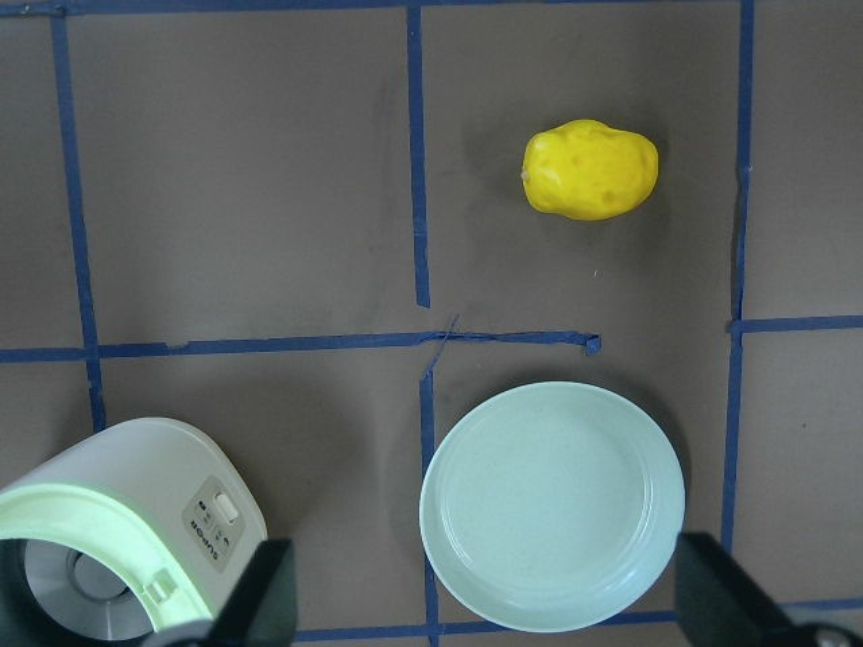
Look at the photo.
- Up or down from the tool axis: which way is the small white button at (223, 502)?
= down
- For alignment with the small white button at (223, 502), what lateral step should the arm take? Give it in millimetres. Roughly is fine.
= 149 to the left
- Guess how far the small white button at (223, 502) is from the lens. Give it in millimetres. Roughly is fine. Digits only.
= 399
